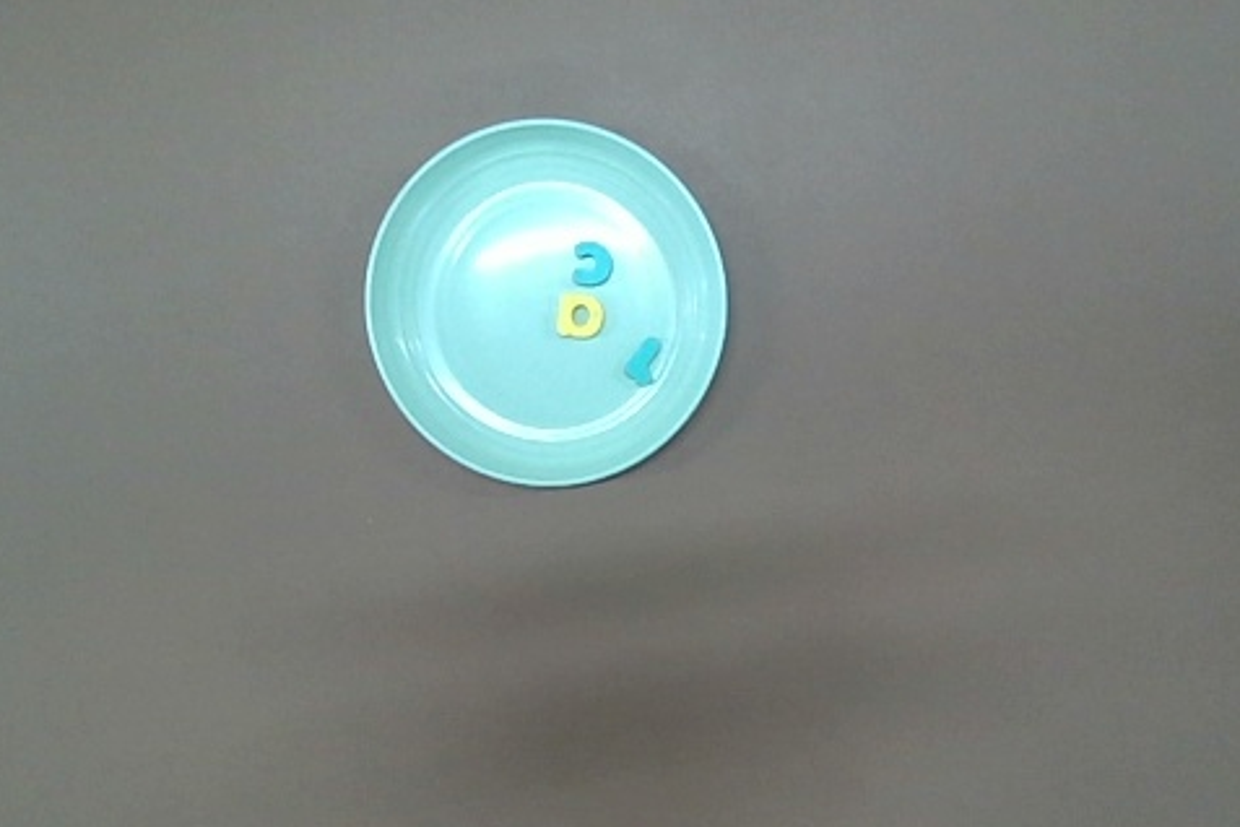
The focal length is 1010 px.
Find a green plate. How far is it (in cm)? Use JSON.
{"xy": [443, 383], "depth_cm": 56.8}
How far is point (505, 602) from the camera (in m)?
0.597
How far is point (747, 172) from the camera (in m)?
0.561
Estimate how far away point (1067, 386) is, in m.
0.581
